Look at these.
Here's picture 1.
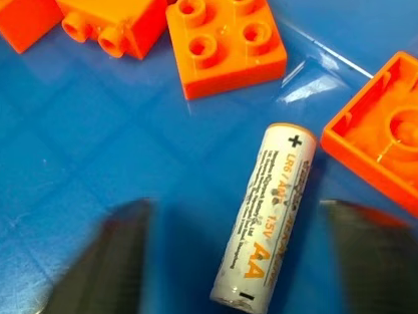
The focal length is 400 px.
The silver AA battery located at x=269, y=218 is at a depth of 0.101 meters.
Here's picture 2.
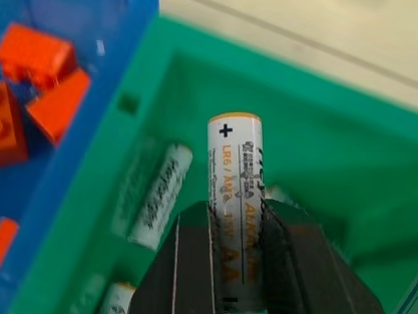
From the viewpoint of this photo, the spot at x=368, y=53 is 0.250 meters away.
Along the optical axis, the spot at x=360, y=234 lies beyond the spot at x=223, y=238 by 0.091 meters.
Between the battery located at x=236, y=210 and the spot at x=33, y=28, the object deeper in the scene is the spot at x=33, y=28.
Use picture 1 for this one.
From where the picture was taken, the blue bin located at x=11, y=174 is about 0.123 meters away.
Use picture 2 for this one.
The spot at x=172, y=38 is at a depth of 0.123 meters.
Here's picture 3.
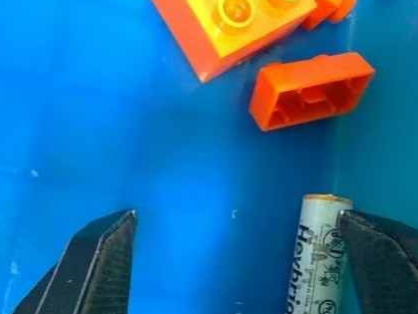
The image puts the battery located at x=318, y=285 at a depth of 0.112 meters.
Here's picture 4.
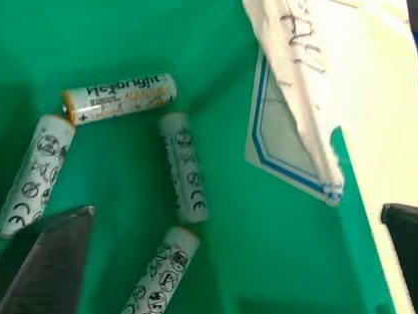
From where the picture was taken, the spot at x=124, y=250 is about 0.186 meters away.
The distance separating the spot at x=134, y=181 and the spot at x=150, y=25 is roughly 0.075 meters.
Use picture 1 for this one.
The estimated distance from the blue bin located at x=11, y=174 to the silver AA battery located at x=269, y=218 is 0.083 meters.
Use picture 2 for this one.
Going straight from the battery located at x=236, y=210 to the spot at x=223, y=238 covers 0.007 meters.
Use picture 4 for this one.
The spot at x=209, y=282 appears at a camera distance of 0.203 meters.
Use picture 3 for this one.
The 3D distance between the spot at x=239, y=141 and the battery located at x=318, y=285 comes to 0.049 meters.
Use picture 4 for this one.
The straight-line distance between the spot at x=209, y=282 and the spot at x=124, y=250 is 0.049 meters.
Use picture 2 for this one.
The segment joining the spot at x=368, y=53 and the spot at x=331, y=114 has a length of 0.146 meters.
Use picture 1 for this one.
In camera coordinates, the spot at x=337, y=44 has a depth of 0.131 meters.
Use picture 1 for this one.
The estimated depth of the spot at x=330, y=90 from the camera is 0.125 meters.
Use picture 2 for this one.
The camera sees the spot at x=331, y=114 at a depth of 0.125 meters.
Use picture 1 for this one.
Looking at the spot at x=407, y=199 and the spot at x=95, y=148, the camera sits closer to the spot at x=407, y=199.
